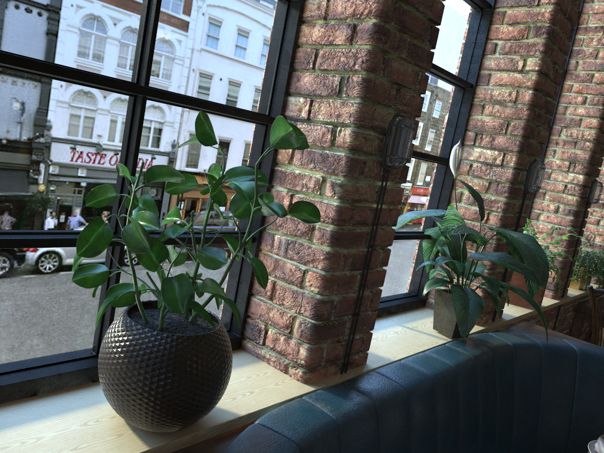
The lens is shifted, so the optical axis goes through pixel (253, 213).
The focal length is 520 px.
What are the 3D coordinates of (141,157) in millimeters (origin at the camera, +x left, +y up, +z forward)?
(259, 130, 1213)

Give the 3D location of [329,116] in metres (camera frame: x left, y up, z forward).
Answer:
(-0.20, 0.25, 1.35)

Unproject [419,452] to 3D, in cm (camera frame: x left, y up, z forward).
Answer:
(-48, -69, 150)

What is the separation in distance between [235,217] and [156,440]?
0.51m

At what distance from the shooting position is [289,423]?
1.17m

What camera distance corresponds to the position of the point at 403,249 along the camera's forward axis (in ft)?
7.36

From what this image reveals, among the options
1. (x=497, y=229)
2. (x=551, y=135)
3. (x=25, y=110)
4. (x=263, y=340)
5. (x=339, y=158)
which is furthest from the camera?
(x=551, y=135)

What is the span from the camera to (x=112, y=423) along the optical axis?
3.46 feet

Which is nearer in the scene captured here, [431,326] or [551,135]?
[431,326]

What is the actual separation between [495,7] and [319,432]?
6.46ft

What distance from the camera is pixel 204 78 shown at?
4.23 ft

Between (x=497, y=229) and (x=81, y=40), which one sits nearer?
(x=81, y=40)

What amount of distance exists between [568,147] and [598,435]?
1.70m

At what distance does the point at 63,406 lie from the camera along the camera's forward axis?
3.56 feet

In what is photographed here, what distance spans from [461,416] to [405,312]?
1.97 ft

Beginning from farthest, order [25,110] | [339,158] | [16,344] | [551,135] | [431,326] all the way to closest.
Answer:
[551,135] > [431,326] > [339,158] > [16,344] > [25,110]

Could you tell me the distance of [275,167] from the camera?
1476 mm

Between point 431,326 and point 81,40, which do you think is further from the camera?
point 431,326

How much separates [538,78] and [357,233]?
4.26ft

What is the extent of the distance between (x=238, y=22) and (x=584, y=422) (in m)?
2.11

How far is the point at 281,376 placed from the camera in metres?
1.41

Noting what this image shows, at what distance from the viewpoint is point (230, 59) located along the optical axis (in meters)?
1.34

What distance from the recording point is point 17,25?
962 millimetres
